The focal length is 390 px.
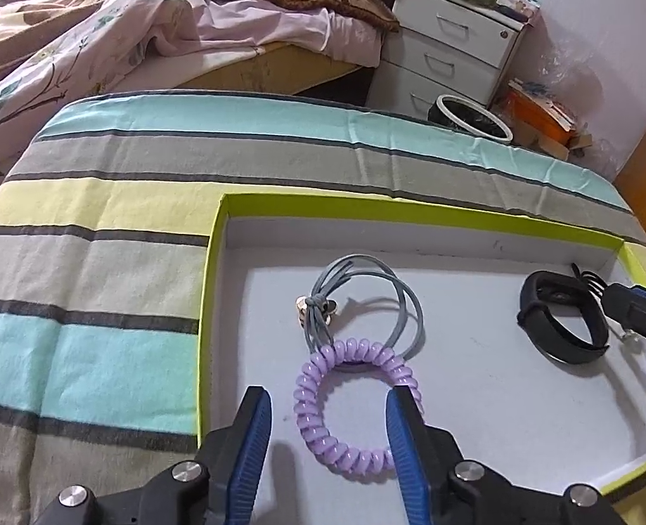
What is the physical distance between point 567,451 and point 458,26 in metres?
1.182

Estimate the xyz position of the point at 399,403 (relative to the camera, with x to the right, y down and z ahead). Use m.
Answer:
(0.022, 0.040, 0.106)

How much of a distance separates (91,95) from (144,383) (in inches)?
21.04

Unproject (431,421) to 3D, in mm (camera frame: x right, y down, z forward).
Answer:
(45, 65, 147)

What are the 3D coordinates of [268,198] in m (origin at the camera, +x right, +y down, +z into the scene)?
(-0.025, -0.030, 0.177)

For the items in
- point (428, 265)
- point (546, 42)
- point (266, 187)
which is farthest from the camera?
point (546, 42)

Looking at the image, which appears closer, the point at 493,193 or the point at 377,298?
the point at 377,298

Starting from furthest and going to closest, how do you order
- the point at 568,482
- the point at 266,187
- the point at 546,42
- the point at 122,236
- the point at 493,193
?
the point at 546,42, the point at 493,193, the point at 266,187, the point at 122,236, the point at 568,482

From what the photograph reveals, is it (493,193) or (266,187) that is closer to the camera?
(266,187)

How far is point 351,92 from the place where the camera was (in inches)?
49.39

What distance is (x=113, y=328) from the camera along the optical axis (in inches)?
5.89

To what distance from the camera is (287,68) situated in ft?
2.846

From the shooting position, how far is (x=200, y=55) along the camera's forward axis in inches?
25.91

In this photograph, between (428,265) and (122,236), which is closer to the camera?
(122,236)

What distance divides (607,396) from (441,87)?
3.851ft

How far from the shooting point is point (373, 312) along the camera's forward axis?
0.179m

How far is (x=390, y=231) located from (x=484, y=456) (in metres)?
0.118

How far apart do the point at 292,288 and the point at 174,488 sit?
0.393 feet

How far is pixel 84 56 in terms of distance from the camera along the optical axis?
0.413 meters

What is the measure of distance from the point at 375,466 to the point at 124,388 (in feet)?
0.332

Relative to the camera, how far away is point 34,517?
0.087 meters

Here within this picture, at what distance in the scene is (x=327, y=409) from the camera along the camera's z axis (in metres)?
0.144

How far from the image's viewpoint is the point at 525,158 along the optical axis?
334mm
